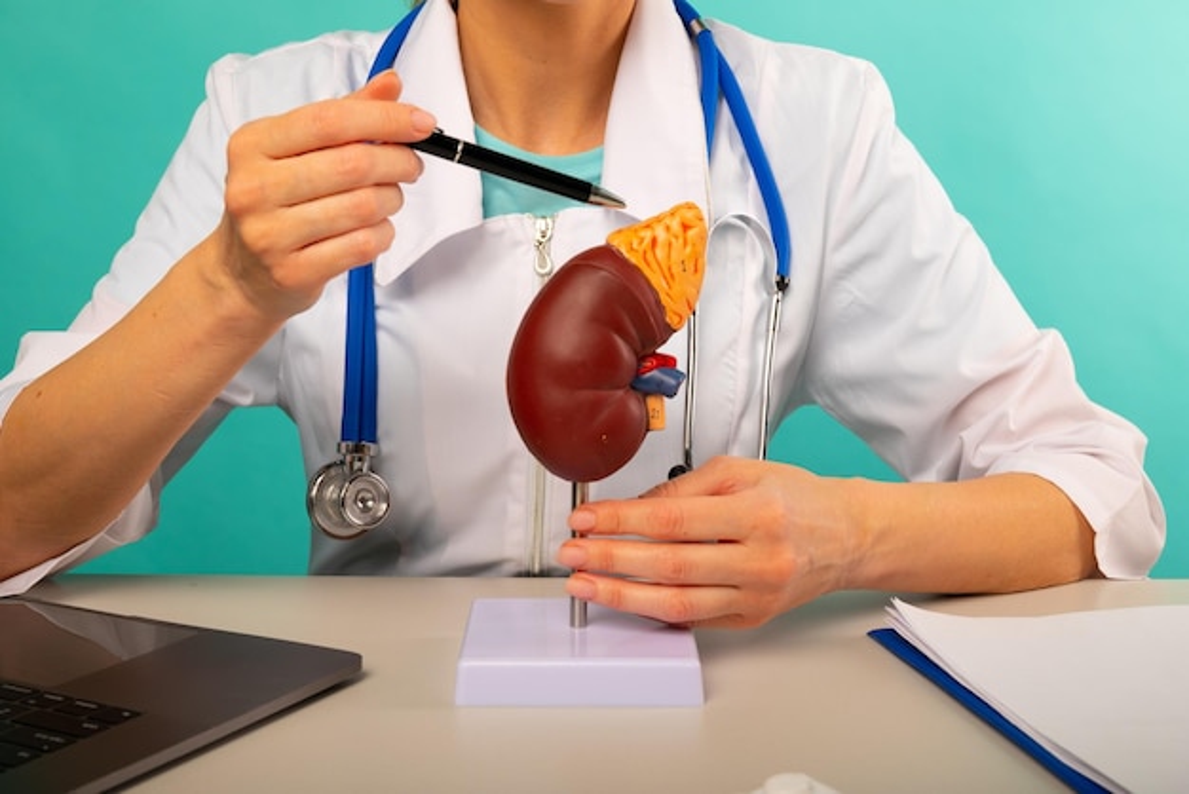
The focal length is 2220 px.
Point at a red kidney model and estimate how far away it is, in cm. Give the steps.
Position in the image: (603, 344)
Edges: (542, 462), (682, 204)
Size in pixels = √((682 - 542)² + (462 - 204)²) = 294 px
Real size ≈ 14.8 cm
Distance from the camera = focal length · real size / size in pixels = 2220 · 14.8 / 294 = 111.8 cm
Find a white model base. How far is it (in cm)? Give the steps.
Position in the image: (572, 658)
Edges: (462, 650), (699, 667)
Size in pixels = √((699 - 462)² + (667 - 650)²) = 238 px
Real size ≈ 11.7 cm
Distance from the camera = focal length · real size / size in pixels = 2220 · 11.7 / 238 = 109.1 cm
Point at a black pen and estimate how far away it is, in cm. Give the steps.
Position in the image: (515, 170)
Edges: (411, 143), (625, 206)
Size in pixels = √((625 - 411)² + (206 - 143)²) = 223 px
Real size ≈ 11.5 cm
Distance from the camera = focal length · real size / size in pixels = 2220 · 11.5 / 223 = 114.5 cm
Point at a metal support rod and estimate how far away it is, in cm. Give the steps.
Position in the image: (578, 603)
Edges: (578, 627), (580, 483)
Size in pixels = √((580 - 578)² + (627 - 483)²) = 144 px
Real size ≈ 7.5 cm
Distance from the camera = focal length · real size / size in pixels = 2220 · 7.5 / 144 = 115.6 cm
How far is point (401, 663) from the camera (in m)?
1.15
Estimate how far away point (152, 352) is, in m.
1.20
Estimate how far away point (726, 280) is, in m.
1.41
